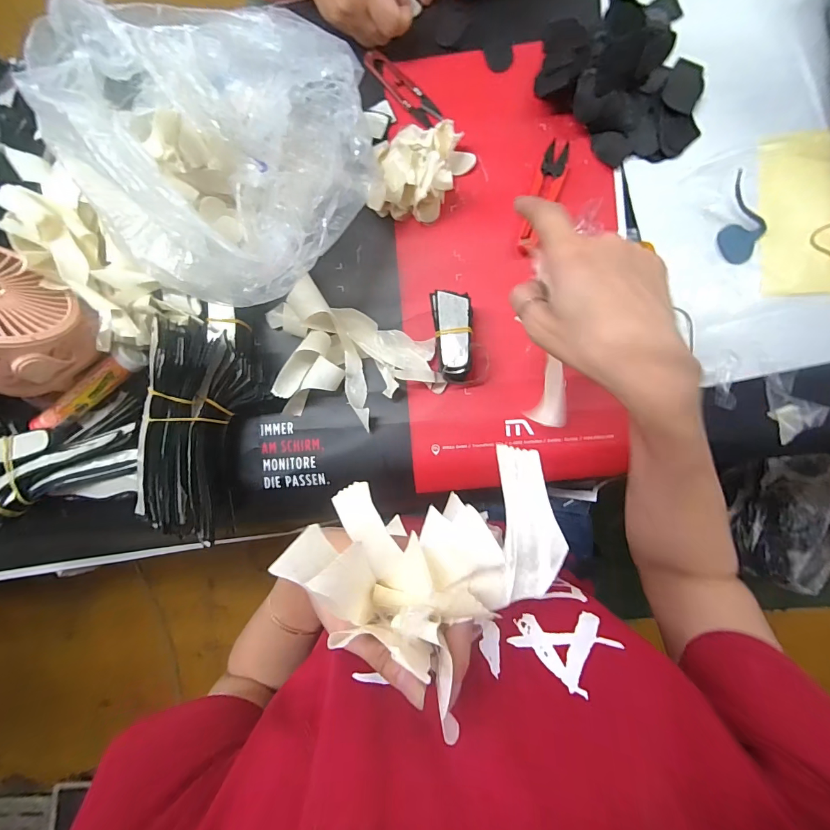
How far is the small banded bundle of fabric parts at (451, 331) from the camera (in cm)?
39.0
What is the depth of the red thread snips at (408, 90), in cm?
41.2
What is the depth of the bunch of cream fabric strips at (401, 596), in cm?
19.7
